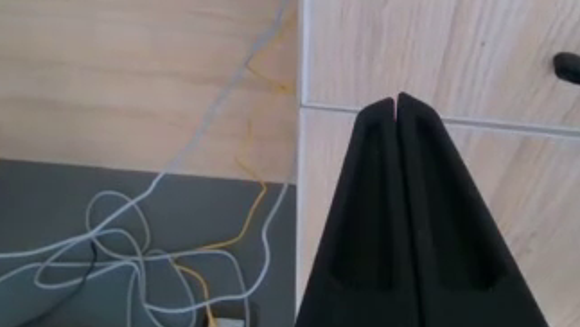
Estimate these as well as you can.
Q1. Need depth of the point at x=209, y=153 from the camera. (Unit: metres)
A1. Looks like 1.237 metres.

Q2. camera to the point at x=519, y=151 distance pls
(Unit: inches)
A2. Somewhere near 16.1 inches.

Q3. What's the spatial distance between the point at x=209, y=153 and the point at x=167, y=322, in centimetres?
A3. Around 33.4 centimetres.

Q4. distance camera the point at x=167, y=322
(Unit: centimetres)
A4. Looks like 112.9 centimetres.

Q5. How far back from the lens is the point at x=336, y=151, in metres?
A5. Somewhere near 0.437 metres.

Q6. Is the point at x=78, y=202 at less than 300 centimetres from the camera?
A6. yes

